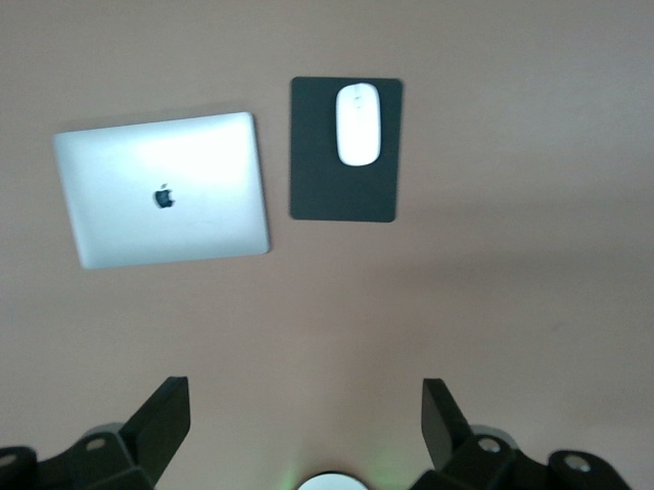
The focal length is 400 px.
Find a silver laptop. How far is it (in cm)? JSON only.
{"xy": [169, 191], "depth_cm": 60.1}
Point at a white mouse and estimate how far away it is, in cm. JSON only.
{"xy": [358, 101], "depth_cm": 55.7}
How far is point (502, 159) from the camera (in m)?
0.589
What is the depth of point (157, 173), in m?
0.596
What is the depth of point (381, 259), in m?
0.624
